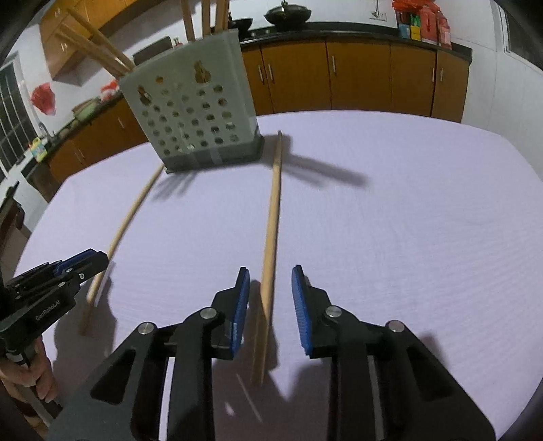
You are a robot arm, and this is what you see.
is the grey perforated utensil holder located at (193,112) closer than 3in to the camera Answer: Nope.
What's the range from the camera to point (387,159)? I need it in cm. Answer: It's about 20.0cm away.
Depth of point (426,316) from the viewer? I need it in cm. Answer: 9.7cm.
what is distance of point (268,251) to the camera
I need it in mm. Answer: Maybe 150mm.
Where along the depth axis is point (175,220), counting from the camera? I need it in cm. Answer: Point (175,220) sits about 19.4cm away.
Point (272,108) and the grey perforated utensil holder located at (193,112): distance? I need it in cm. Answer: Looks like 123.8cm.
